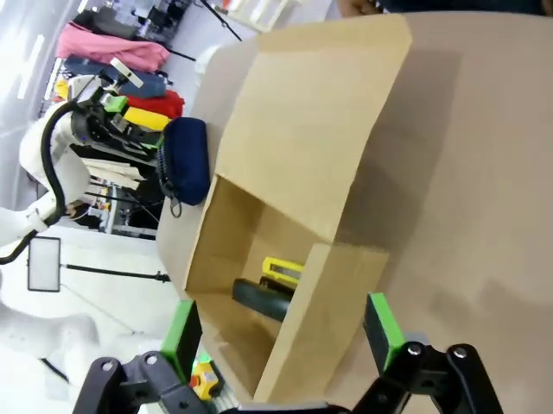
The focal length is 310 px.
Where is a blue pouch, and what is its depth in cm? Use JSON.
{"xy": [183, 159], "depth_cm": 62.7}
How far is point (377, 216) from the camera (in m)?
0.302
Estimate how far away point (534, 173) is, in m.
0.181
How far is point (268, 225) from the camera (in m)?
0.447
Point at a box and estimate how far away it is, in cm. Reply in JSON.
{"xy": [320, 81], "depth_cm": 27.7}
